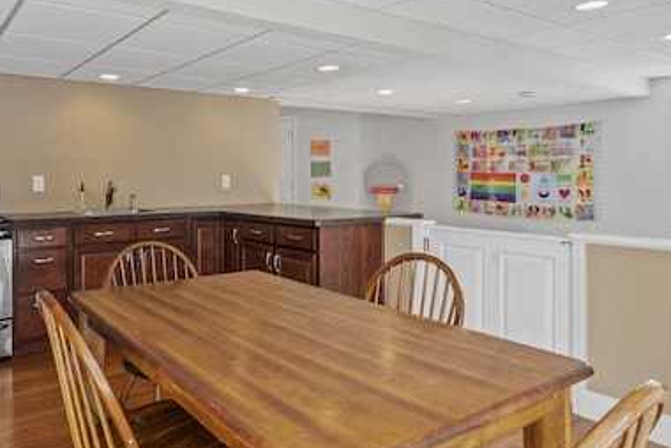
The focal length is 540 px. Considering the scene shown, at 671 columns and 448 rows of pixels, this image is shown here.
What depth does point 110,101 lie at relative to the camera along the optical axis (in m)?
4.45

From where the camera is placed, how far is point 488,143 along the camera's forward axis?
294 inches

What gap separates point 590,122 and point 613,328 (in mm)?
4080

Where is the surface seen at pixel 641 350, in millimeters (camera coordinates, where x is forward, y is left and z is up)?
(2872, -1417, -583)

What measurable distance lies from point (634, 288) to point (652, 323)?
0.17m

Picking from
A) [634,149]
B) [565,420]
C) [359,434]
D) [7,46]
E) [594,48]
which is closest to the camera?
[359,434]

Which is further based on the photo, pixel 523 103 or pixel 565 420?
pixel 523 103

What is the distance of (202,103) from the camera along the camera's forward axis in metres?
5.10

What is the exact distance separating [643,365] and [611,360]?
0.45 ft

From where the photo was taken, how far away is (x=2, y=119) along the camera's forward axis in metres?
3.89

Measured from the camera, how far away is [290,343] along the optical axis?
5.01ft

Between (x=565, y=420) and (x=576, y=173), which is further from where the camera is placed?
(x=576, y=173)

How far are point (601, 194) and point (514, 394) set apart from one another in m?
5.71

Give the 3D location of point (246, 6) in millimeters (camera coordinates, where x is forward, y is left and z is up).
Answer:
(2445, 422, 1026)

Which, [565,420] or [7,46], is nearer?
[565,420]

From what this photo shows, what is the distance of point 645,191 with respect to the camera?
6.02m

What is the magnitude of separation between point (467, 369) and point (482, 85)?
416 cm

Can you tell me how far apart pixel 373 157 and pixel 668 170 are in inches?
156

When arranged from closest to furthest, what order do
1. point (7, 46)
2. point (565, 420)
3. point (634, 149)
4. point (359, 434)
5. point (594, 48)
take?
point (359, 434) < point (565, 420) < point (7, 46) < point (594, 48) < point (634, 149)

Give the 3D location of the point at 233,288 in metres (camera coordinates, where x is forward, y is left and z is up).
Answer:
(2.17, 0.42, -0.26)

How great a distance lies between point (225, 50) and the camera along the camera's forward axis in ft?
11.2

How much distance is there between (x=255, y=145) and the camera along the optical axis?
5.58 metres

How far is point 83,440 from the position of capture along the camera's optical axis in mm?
1348
